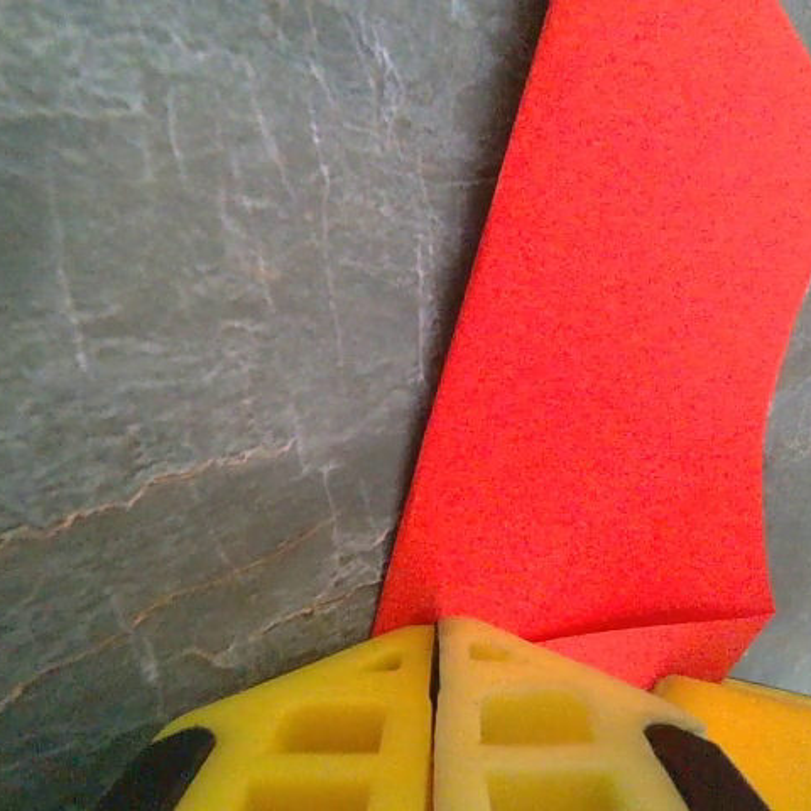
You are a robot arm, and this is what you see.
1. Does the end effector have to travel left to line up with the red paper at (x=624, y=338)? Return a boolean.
False
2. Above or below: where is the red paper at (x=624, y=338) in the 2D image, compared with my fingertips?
Above
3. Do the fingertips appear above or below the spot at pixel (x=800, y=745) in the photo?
Above
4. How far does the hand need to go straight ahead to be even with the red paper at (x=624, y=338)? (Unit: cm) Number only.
2.8
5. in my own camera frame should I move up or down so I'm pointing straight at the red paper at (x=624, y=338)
up
